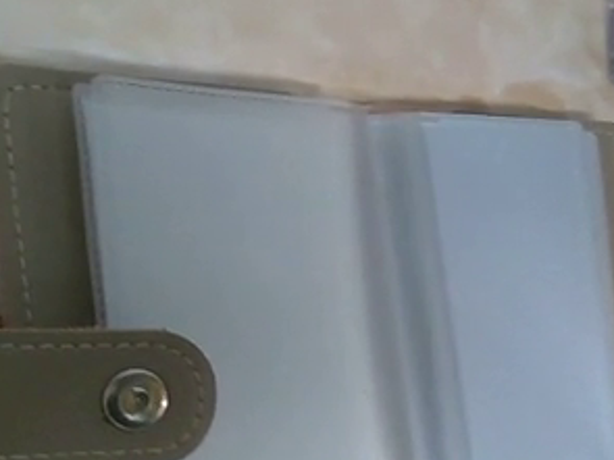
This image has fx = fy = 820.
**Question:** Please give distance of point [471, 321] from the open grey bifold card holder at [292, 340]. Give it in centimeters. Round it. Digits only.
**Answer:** 5

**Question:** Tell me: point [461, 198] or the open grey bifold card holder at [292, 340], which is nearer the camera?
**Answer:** open grey bifold card holder at [292, 340]

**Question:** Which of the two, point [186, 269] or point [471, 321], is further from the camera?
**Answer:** point [471, 321]

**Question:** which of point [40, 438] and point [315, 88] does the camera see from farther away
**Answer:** point [315, 88]

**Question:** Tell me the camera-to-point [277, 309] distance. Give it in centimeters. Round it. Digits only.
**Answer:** 16

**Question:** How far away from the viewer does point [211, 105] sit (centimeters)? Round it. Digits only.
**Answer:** 17

